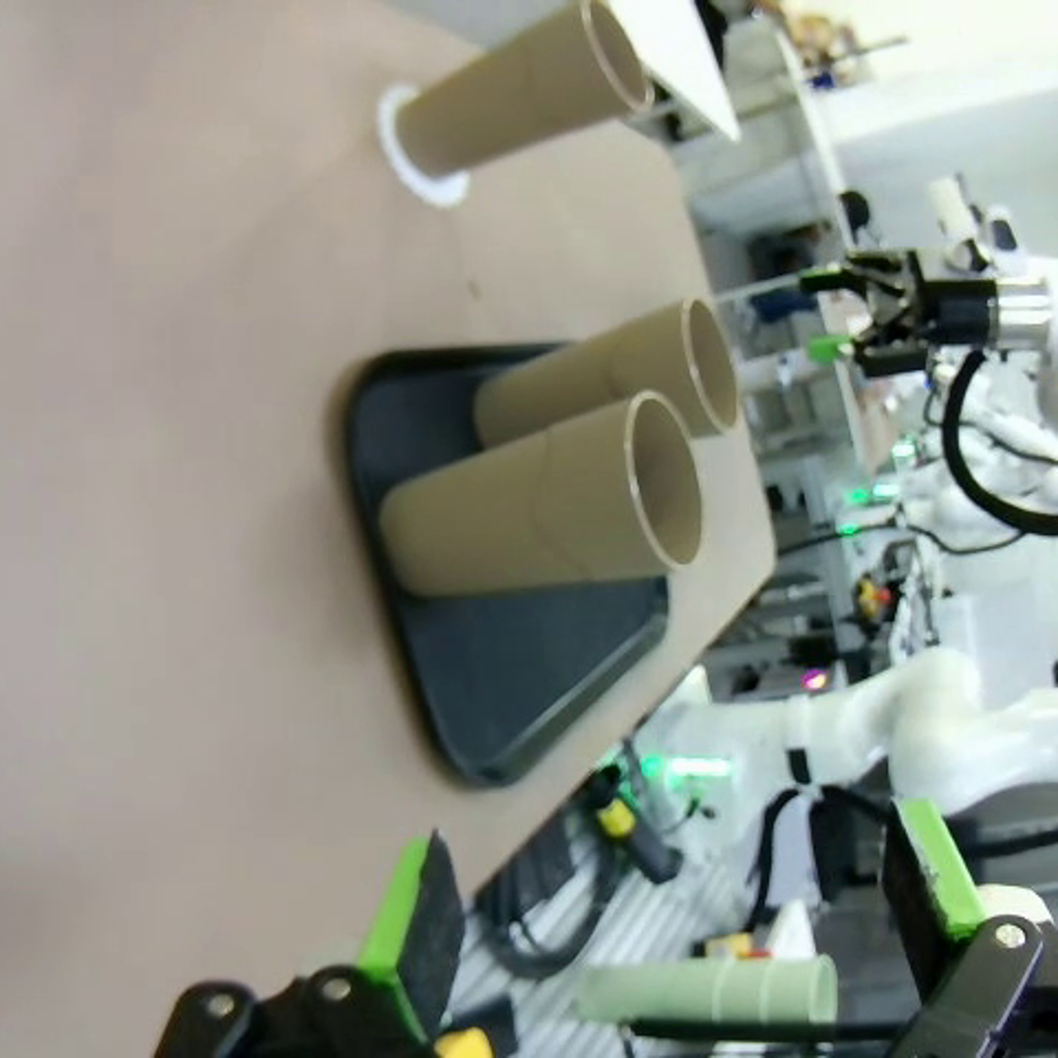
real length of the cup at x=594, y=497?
6.6 in
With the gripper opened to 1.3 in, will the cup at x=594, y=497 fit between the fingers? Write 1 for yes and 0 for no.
0
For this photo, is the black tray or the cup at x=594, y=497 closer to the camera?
The cup
